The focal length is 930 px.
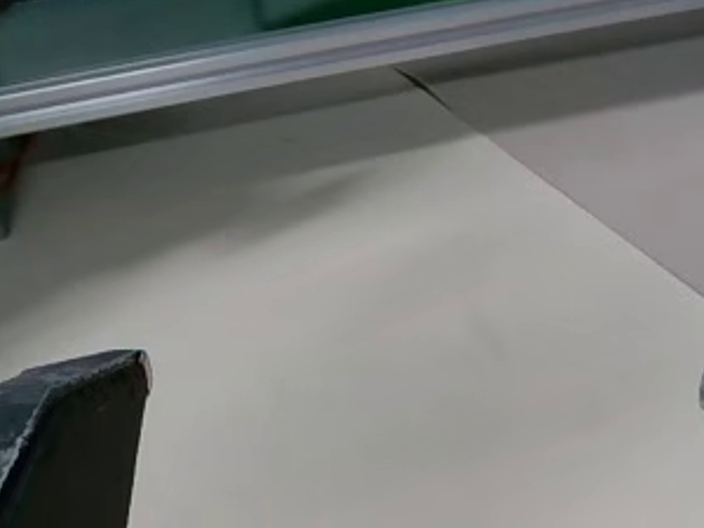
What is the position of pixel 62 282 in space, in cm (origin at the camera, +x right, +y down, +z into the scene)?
(-13.1, 0.9, 42.1)

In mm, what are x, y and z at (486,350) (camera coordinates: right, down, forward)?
(52, 34, 357)

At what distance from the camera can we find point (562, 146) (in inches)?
18.37

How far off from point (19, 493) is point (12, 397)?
1.2 cm

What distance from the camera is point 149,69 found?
0.382 meters

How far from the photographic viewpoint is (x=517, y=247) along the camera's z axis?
409 mm

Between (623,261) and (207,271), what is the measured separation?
181mm

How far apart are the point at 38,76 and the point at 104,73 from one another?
0.086 feet

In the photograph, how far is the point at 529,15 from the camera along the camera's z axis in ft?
1.327

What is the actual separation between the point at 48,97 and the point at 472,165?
0.200m

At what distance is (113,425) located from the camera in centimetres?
9.2

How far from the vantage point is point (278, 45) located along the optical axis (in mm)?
386

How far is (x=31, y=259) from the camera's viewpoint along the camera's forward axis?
1.423ft

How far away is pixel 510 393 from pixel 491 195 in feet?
0.428

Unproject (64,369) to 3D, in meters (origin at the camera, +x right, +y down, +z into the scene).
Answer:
(-0.027, 0.010, 0.088)

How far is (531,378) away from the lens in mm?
342

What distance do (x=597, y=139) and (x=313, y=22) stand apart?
16.2 cm

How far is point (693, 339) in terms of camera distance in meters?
0.351
